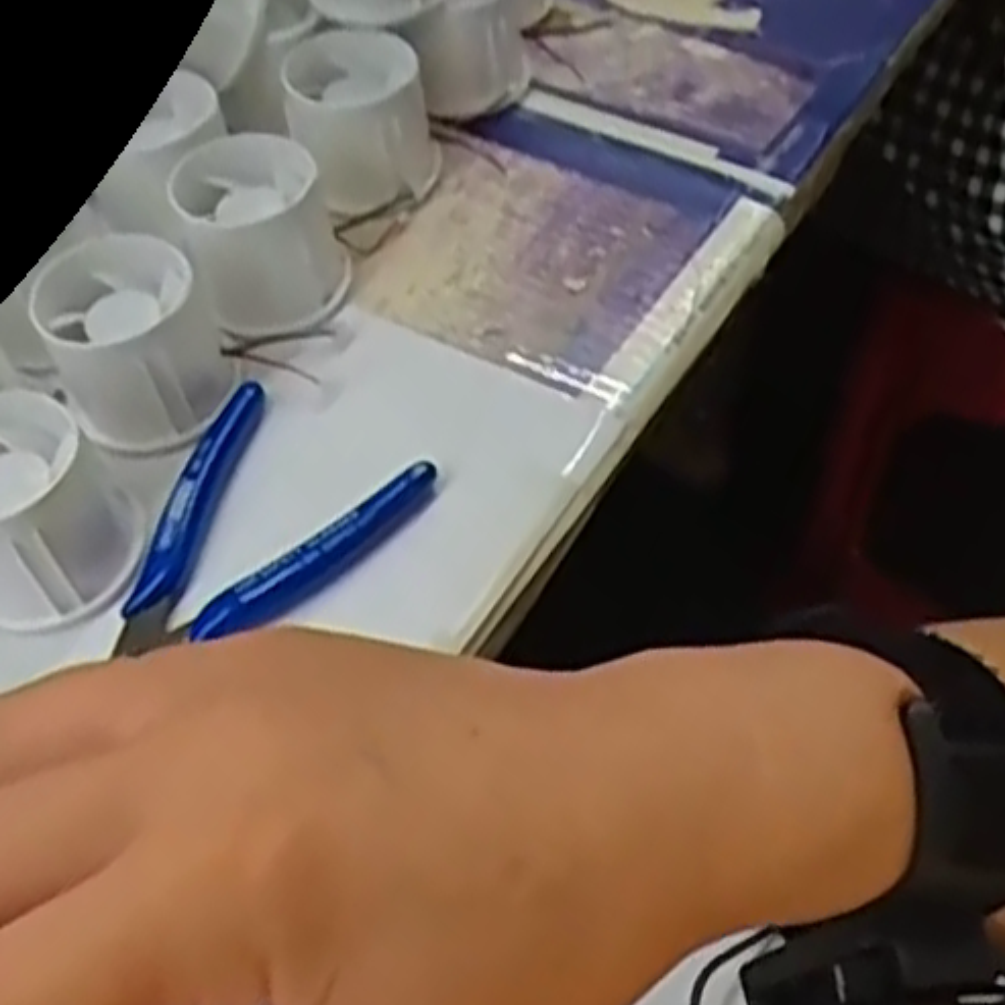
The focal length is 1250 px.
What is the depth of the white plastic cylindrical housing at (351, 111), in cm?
48.4
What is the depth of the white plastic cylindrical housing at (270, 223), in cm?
44.5
